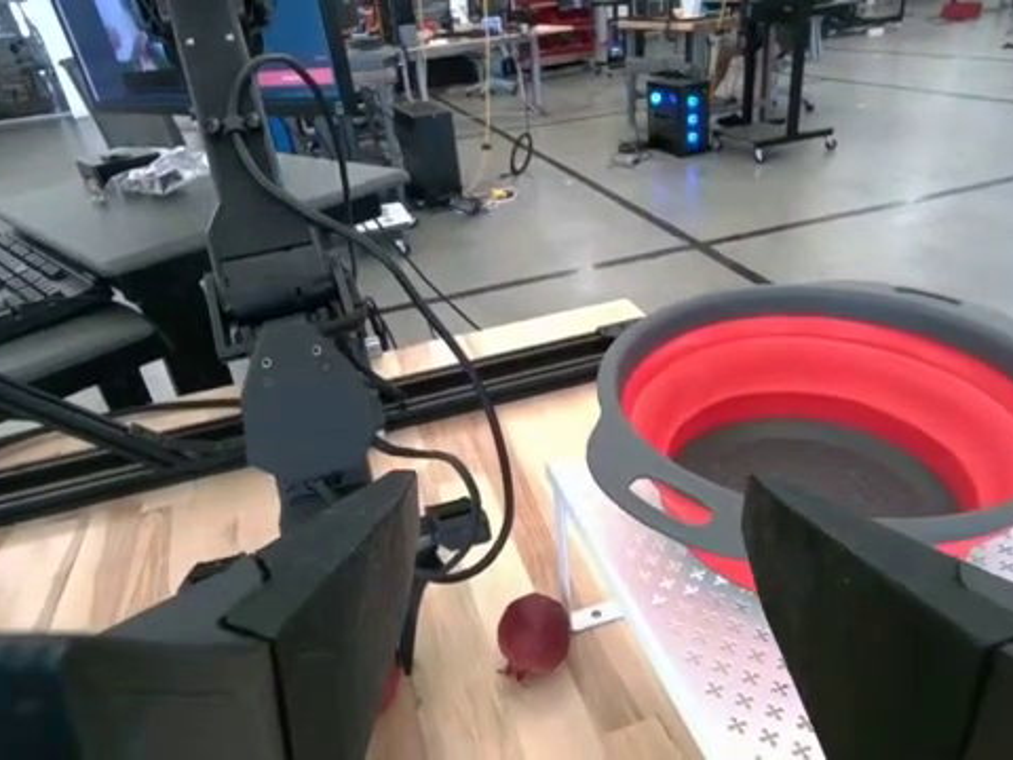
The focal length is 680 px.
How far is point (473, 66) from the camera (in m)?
5.830
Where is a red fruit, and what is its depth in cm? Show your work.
Pixel: (532, 623)
Opposite edges: (534, 594), (534, 674)
Span in the image = 674 - 594 = 80 px
Real span ~ 4.8 cm
Depth = focal length * real span / span in the image = 680 * 4.8 / 80 = 40.8 cm
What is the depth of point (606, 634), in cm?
46.3
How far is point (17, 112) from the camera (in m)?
5.305
